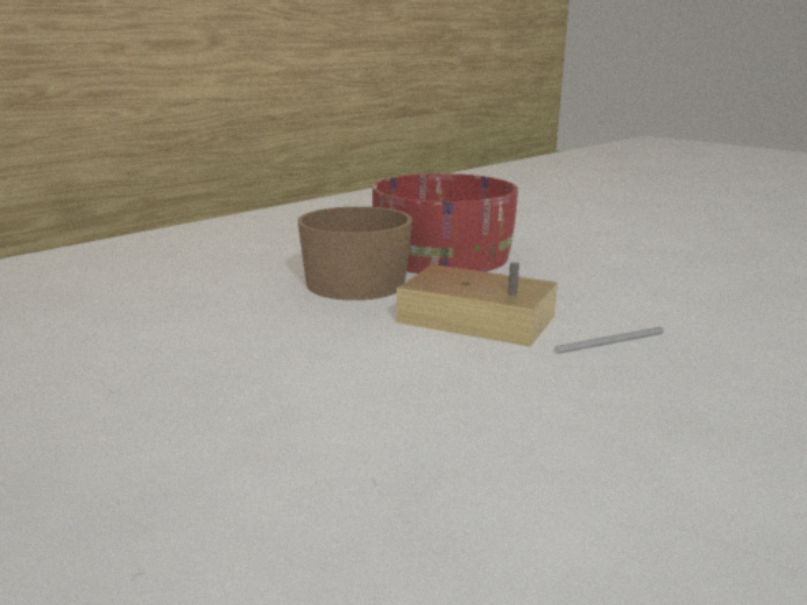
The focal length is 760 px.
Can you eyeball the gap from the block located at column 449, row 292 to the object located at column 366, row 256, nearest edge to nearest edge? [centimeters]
Approx. 2.0 cm
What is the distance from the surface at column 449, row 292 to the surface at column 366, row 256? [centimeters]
Approx. 6.8 cm
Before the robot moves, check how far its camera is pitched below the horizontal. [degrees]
Approx. 20 degrees
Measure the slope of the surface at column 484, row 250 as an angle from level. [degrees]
Approx. 84 degrees
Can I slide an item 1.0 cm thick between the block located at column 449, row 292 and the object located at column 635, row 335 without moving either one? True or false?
True
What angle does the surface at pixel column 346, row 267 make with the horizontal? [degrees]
Approx. 84 degrees
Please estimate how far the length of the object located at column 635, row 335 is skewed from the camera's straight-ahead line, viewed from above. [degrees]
Approx. 64 degrees
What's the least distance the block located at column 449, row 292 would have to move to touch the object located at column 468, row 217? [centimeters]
Approx. 4.3 cm
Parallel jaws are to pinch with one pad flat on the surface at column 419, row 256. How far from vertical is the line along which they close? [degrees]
Approx. 83 degrees
